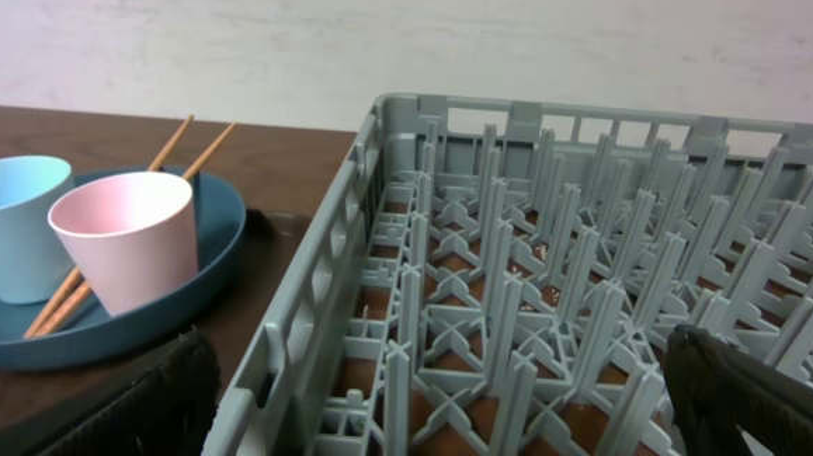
Q: can u tell if the dark blue plate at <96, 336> is left or right of gripper
A: left
Q: Distance between end-effector fingertips and the light blue cup at <28, 180>, in centimetres?
A: 35.9
Q: Operator check: the pale pink cup at <121, 219> left or right of TCP?
A: left
Q: After going 30 cm forward, am I still short of the dark blue plate? Yes or no?
A: no
